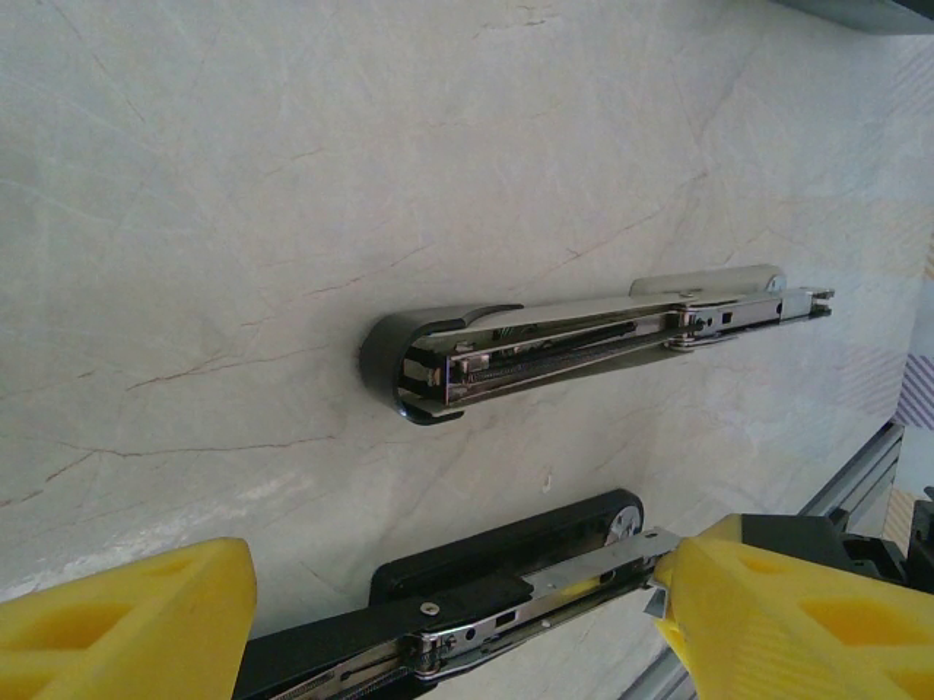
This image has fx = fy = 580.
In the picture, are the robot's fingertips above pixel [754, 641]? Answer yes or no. yes
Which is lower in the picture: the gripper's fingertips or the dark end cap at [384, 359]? the gripper's fingertips
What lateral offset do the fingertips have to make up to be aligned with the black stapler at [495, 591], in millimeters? right: 12 millimeters
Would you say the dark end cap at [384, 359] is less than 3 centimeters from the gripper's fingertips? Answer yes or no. no
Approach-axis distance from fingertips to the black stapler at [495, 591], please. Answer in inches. about 2.7 inches
